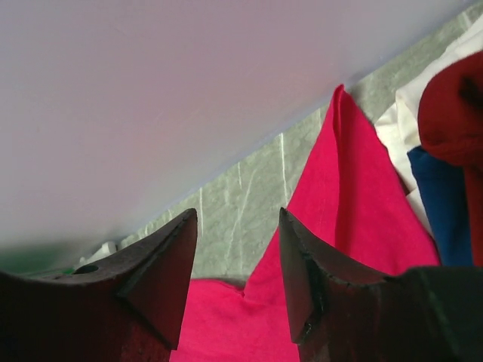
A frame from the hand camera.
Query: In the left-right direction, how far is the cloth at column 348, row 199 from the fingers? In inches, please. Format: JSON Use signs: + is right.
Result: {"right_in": 3.3}
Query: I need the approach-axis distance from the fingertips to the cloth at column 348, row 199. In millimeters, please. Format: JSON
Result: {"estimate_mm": 58}
